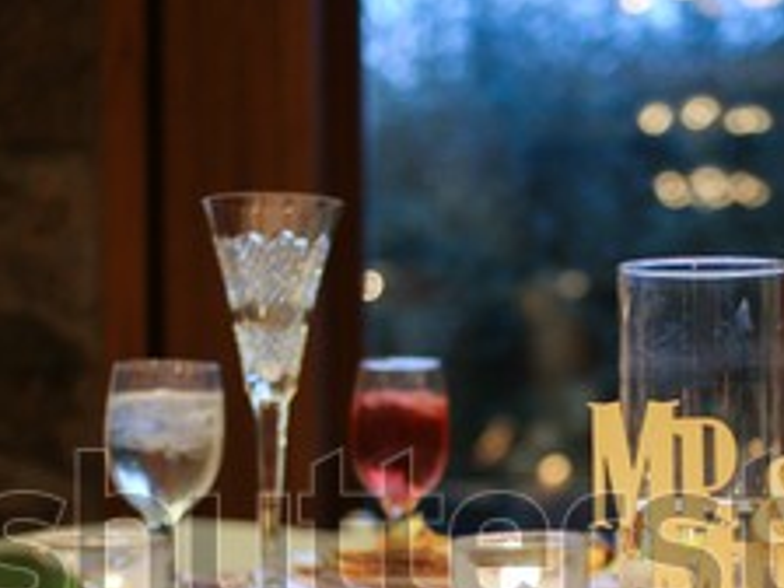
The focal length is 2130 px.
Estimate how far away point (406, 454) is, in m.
1.593
